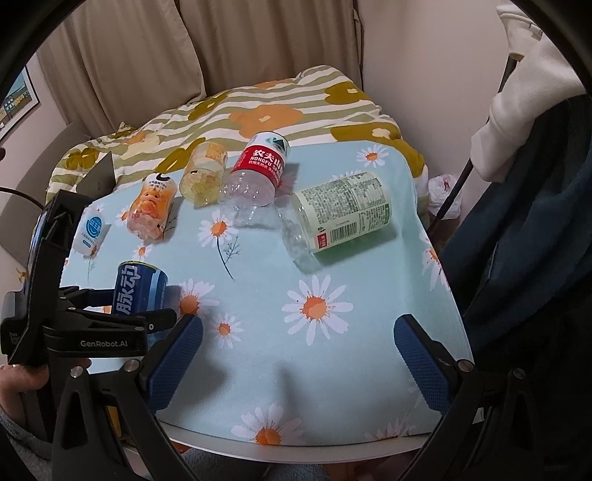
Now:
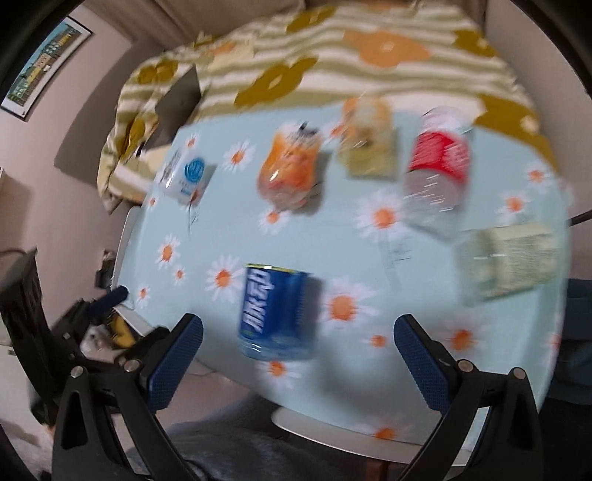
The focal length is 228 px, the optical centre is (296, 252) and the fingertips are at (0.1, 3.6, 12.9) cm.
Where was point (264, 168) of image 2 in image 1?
[131, 207]
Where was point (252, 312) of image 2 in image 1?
[123, 300]
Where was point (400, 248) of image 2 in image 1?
[232, 245]
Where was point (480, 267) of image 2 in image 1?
[303, 232]
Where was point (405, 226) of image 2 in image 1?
[238, 228]
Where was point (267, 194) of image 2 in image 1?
[134, 229]
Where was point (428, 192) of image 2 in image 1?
[240, 188]
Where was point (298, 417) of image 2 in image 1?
[178, 431]
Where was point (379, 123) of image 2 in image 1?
[214, 161]
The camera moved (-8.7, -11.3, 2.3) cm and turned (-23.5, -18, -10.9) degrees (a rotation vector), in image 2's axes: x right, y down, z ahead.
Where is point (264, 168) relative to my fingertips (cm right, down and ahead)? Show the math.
In image 1: (131, 207)
Lens distortion: too large to triangulate
Depth ~ 22.8 cm
Right of the camera ~ -3.4 cm
Down from the camera ~ -8.9 cm
From the fingertips = (right, down, depth) - fingertips = (-3.4, -8.9, 22.8) - (0.1, 3.6, 12.9) = (-3.5, -12.5, 9.9) cm
Would the fingertips close on that exact spot? no
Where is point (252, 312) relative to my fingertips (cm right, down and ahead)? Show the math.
In image 1: (123, 300)
Lens distortion: significant, but it mostly cancels in the depth
Without the rotation = (123, 300) rotated by (23.5, 18, 10.9) degrees = (218, 182)
Disparity in y = 182 - 312 = -130 px
Pixels from centre = 182 - 252 = -70 px
Depth = (focal length * move down - pixels from centre * move ahead) / disparity = (228 * (-11.3) - (-70) * 2.3) / (-130) = (-2576.4 - (-161)) / (-130) = -2415.4 / (-130) = 18.6 cm
Right of the camera ~ -3.7 cm
Down from the camera ~ 5.1 cm
From the fingertips = (right, down, depth) - fingertips = (-3.7, 5.1, 18.6) - (0.1, 3.6, 12.9) = (-3.8, 1.5, 5.7) cm
Would the fingertips close on that exact spot? no
